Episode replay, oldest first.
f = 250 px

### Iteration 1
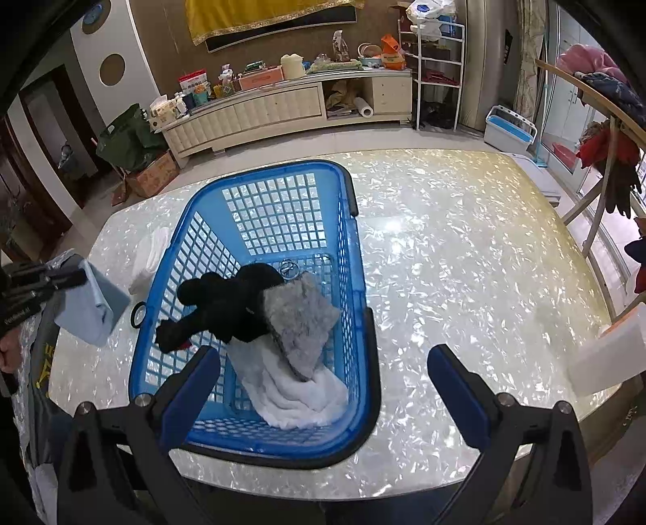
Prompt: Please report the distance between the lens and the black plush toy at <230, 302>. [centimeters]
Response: 20.6

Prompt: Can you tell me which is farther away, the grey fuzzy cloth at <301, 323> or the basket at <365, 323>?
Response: grey fuzzy cloth

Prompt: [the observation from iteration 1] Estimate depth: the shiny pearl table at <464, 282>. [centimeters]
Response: 28.6

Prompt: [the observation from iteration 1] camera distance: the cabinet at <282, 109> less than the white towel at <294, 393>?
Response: no


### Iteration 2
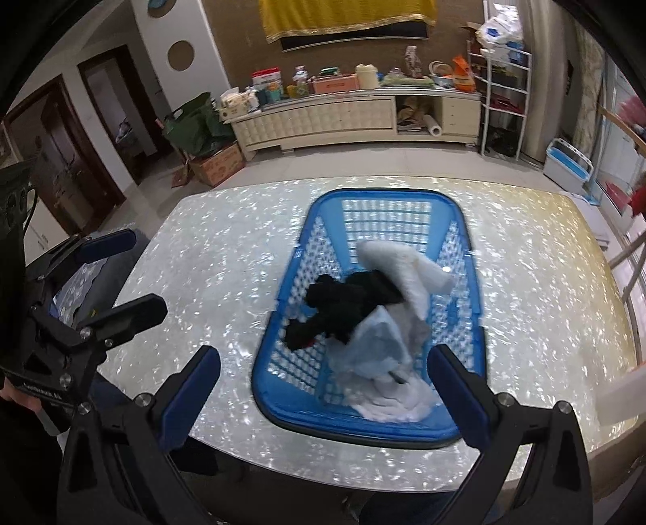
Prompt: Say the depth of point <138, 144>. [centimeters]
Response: 270.1

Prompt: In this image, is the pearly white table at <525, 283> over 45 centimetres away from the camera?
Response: no

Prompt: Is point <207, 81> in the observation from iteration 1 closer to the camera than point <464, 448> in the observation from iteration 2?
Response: no

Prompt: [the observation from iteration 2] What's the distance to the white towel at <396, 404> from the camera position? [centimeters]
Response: 22.2


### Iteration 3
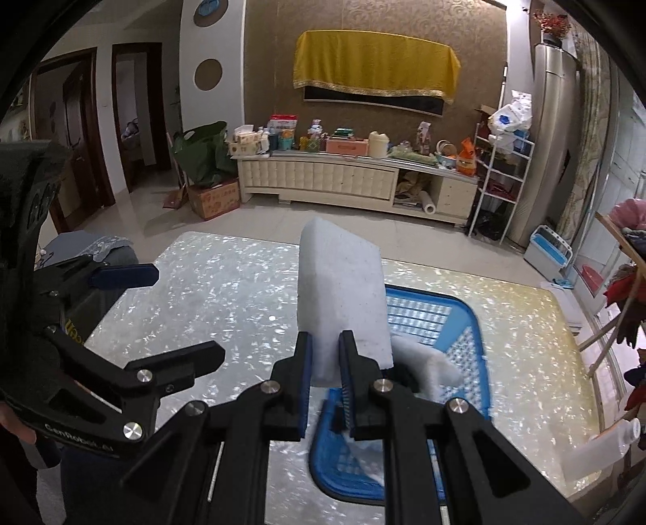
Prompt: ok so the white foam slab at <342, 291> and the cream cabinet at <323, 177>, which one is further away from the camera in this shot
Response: cream cabinet

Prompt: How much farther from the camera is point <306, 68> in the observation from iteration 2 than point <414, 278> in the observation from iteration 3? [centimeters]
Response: 77.5

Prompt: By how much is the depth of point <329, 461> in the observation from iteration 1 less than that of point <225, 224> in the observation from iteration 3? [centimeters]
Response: 146.3

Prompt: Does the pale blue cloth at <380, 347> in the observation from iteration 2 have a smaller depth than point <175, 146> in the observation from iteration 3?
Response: yes

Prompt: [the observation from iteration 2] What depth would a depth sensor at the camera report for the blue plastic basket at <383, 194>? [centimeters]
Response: 28.2

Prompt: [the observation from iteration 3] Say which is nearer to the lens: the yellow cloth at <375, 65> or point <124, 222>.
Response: yellow cloth at <375, 65>

